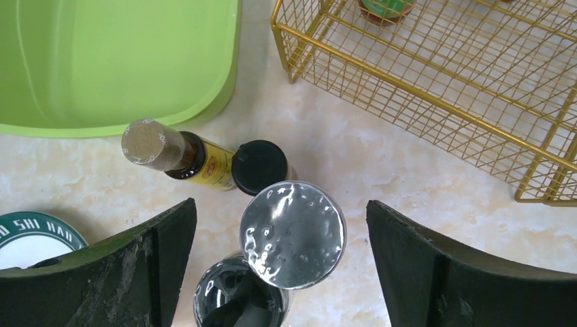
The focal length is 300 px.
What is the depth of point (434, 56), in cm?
30.6
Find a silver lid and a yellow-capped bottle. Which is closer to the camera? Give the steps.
Silver lid: at (293, 227), depth: about 15.5 cm
Yellow-capped bottle: at (175, 152), depth: about 18.2 cm
Depths: 15.5 < 18.2
Closer: silver lid
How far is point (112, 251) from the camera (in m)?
0.083
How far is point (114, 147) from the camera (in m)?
0.340
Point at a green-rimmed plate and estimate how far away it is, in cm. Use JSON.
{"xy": [39, 238], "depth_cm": 32.5}
